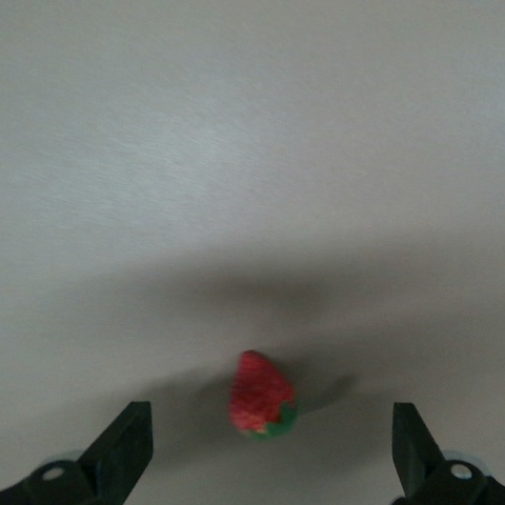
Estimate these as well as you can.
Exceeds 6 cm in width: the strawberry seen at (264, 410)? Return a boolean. False
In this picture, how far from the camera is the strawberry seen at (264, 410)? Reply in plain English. The camera is separated from the strawberry seen at (264, 410) by 17.5 cm.
